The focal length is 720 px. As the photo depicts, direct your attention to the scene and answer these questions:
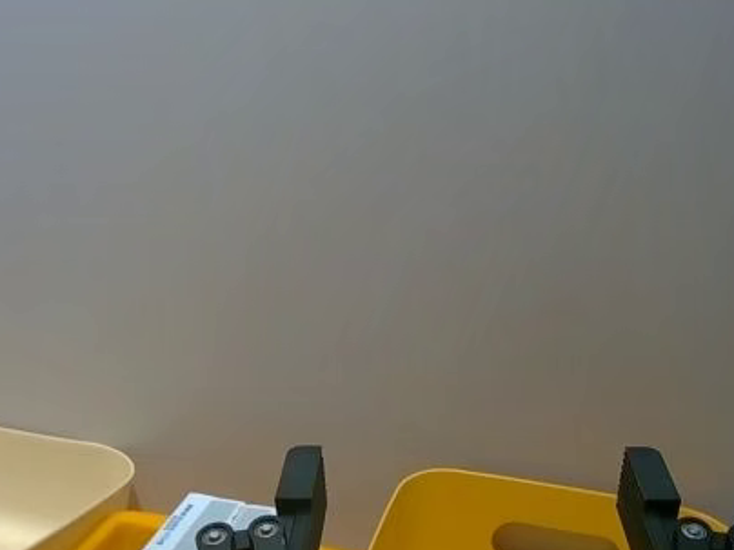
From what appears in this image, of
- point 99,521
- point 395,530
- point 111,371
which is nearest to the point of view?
point 395,530

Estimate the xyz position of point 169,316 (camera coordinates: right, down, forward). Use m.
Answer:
(-0.126, 0.027, 0.470)

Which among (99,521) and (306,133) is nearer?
(306,133)

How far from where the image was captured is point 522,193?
1.275 feet

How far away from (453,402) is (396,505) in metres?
0.071

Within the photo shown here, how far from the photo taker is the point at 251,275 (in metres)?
0.446

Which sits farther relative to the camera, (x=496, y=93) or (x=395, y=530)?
(x=395, y=530)

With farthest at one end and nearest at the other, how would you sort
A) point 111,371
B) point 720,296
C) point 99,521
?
point 111,371
point 99,521
point 720,296

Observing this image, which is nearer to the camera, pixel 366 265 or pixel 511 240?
pixel 511 240

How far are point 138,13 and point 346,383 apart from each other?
0.802ft

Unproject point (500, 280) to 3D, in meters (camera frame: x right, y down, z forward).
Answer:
(0.077, 0.003, 0.405)

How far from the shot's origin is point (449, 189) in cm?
39.9

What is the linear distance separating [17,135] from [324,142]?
19.7cm

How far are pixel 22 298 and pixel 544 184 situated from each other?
0.350 meters

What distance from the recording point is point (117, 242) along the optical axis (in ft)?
1.525

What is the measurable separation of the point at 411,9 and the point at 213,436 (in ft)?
0.978

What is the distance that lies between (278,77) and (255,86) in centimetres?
1.5

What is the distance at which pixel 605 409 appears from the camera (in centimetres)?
40.9

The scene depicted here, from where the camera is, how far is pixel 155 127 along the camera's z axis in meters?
0.437

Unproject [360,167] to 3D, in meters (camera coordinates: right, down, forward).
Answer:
(-0.003, -0.060, 0.409)

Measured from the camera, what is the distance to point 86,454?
512 millimetres

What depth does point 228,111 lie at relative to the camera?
42.2cm

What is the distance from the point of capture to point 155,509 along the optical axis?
518 millimetres
